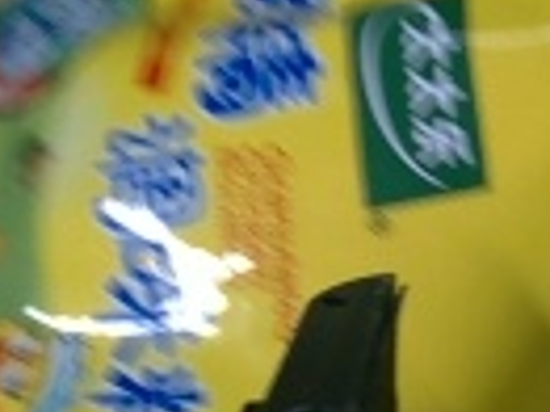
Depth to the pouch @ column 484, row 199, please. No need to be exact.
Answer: 4 inches
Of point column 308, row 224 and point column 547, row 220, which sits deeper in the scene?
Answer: Point column 308, row 224
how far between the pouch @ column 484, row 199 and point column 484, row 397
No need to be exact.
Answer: 1 inch
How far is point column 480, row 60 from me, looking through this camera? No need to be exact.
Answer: 5 inches
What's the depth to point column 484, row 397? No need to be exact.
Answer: 4 inches
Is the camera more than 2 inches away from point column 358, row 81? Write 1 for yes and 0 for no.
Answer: 1
